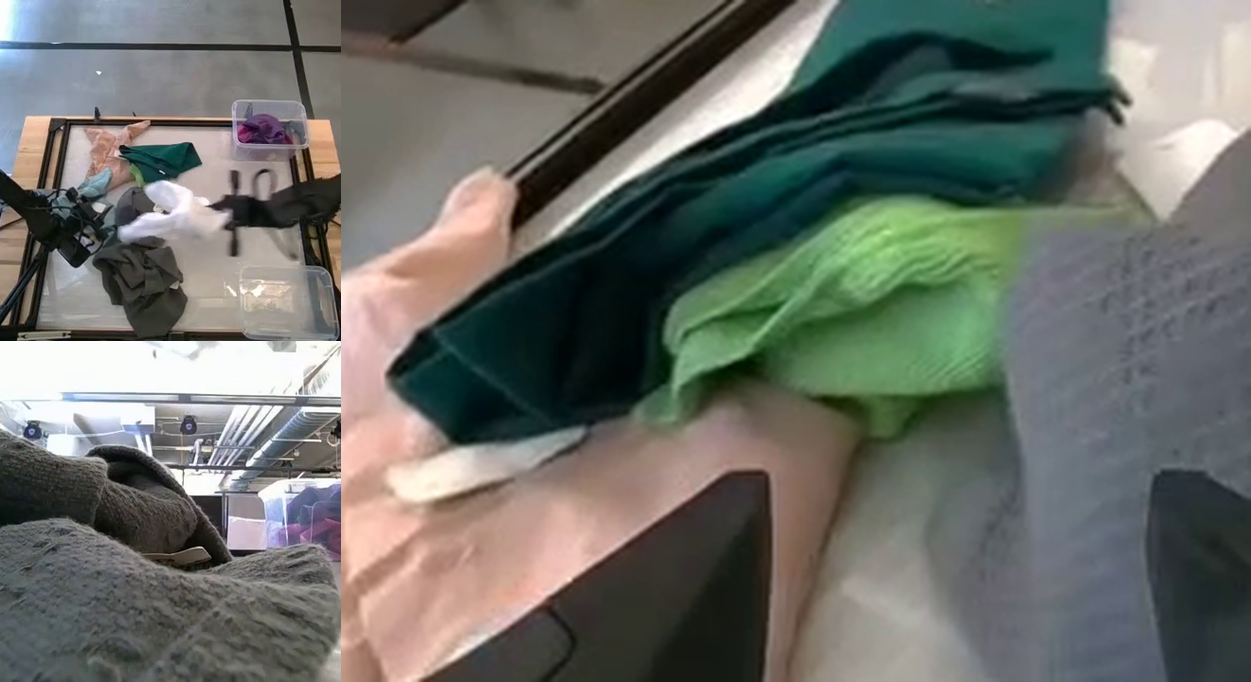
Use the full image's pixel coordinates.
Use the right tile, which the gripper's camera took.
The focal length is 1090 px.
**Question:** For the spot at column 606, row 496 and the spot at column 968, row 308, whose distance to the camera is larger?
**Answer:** the spot at column 606, row 496

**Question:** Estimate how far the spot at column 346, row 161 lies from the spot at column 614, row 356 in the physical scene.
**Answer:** around 126.3 inches

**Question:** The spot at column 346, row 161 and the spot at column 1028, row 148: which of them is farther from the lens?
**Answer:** the spot at column 346, row 161

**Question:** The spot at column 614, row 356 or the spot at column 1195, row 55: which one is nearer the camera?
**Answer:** the spot at column 614, row 356

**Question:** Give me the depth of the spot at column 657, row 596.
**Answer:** around 3.0 inches

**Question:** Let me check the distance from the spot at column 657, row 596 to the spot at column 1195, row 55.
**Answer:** around 13.9 inches

